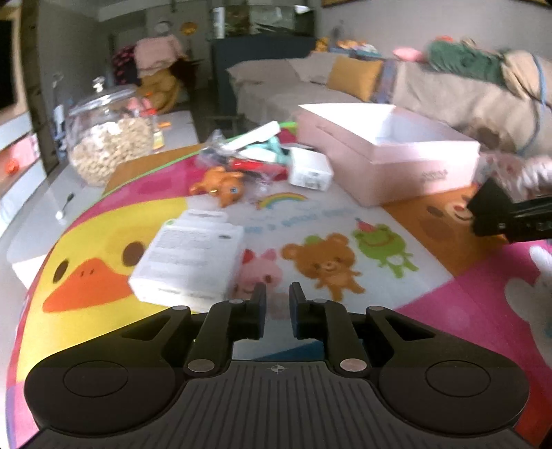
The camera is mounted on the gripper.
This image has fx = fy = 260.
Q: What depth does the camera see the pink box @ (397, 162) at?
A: about 23.2 cm
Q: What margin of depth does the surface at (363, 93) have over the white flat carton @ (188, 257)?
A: about 106.6 cm
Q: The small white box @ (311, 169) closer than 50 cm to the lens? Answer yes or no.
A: yes
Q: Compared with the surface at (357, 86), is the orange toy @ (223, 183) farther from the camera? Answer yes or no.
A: no
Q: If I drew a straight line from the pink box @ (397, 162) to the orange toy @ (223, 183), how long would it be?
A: about 17.6 cm
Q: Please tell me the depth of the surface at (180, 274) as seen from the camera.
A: about 15.7 cm
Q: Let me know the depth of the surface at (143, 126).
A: about 61.9 cm
